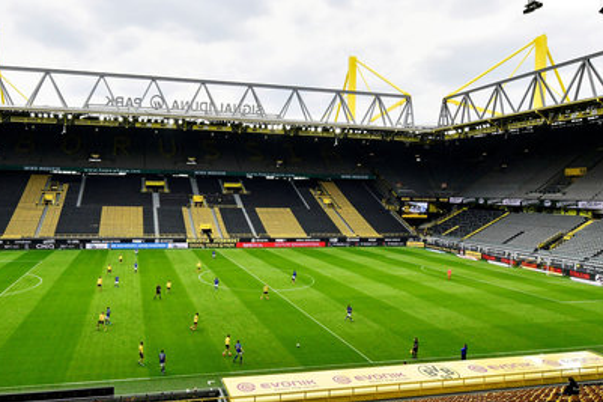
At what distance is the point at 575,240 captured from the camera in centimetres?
4897

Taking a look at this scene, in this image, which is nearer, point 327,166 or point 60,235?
point 60,235

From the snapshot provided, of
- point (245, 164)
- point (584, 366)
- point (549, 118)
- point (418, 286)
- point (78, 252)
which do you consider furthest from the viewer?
point (245, 164)

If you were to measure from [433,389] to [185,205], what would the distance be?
4476 cm

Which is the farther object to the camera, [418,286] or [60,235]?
[60,235]

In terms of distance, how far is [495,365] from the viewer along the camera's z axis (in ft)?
67.7

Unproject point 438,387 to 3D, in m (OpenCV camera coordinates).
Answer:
(5.19, 7.42, 18.24)

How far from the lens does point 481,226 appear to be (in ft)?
200

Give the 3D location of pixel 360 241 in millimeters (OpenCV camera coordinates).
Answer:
(7184, 5439, 59194)

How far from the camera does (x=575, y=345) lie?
81.0 ft

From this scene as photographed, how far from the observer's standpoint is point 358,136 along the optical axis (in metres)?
67.7

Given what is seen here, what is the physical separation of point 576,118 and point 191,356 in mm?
50600

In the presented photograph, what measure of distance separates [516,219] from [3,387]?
191ft

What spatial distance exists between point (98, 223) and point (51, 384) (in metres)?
37.1

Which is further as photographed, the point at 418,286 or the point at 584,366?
the point at 418,286

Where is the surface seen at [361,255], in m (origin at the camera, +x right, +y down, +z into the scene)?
(6.30, 6.18, 50.58)

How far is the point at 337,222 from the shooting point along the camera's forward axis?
203 feet

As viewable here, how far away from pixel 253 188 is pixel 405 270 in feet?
98.3

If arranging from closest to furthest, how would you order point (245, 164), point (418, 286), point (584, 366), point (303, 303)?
1. point (584, 366)
2. point (303, 303)
3. point (418, 286)
4. point (245, 164)

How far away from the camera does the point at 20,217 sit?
46610mm

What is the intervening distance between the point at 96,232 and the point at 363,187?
43204mm

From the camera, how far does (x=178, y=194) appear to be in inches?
2321

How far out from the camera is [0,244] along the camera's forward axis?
42614 mm
